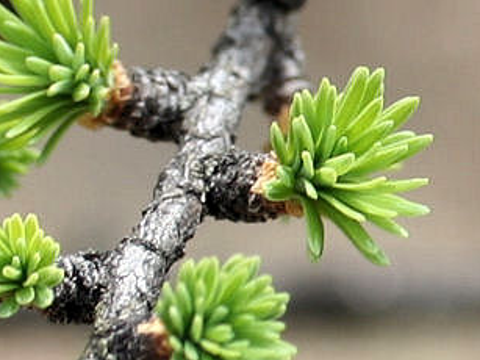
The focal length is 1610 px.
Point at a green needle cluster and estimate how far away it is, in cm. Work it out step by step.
Location: (347, 162)
Endpoints: (355, 71), (368, 259)
Size in pixels = √((368 − 355)² + (259 − 71)²) = 188 px
Actual size ≈ 1.4 cm
Distance = focal length × actual size ÷ size in pixels = 1610 × 1.4 ÷ 188 = 12.0 cm
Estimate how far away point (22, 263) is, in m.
0.115
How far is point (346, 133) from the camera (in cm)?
11.7
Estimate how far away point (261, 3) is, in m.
0.154
